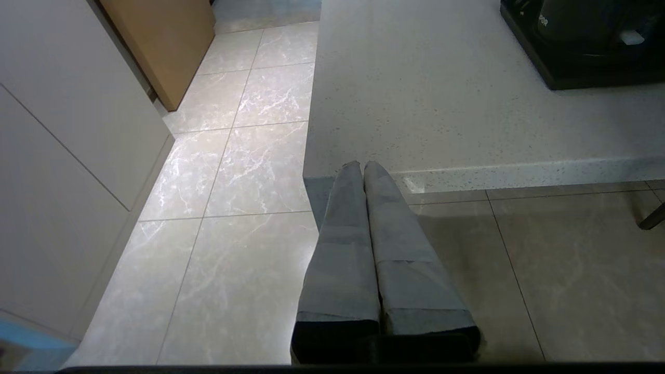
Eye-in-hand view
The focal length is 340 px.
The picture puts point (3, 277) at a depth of 97 cm.
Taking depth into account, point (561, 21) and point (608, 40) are 6 cm apart.
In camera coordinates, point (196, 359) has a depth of 109 cm.
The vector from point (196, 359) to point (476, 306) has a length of 94 cm.
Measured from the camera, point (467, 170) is 37 cm away.
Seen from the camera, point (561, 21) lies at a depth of 45 cm.
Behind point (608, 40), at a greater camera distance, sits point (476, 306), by 70 cm.
